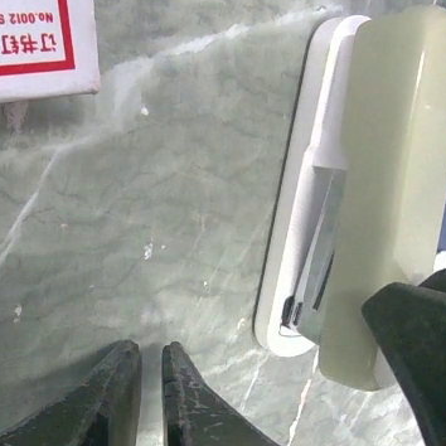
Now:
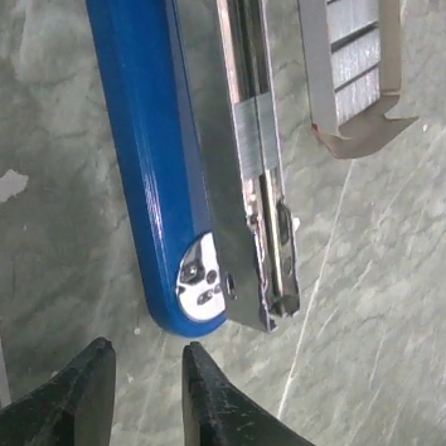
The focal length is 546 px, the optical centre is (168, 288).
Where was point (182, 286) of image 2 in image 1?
moved
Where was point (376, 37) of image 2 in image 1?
out of view
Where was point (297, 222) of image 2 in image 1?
out of view
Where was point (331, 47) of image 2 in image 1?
out of view
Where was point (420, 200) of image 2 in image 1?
out of view
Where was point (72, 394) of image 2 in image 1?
on the gripper
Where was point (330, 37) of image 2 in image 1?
out of view
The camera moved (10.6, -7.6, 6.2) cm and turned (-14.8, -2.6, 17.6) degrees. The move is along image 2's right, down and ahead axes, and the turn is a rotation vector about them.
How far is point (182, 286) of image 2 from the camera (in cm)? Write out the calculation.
Same point in image 1: it moved, so can't triangulate
Depth ≈ 15.7 cm
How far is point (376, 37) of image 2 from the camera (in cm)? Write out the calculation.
Same point in image 1: out of view, so can't triangulate
Depth ≈ 19.4 cm
